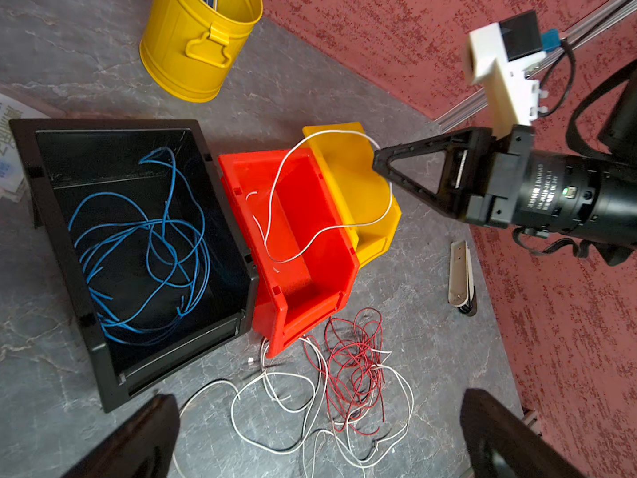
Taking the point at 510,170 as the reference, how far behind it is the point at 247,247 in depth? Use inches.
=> 2
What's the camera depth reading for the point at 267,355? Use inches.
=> 12
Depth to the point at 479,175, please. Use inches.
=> 9
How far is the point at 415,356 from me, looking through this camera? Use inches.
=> 19
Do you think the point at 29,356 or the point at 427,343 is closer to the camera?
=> point at 29,356
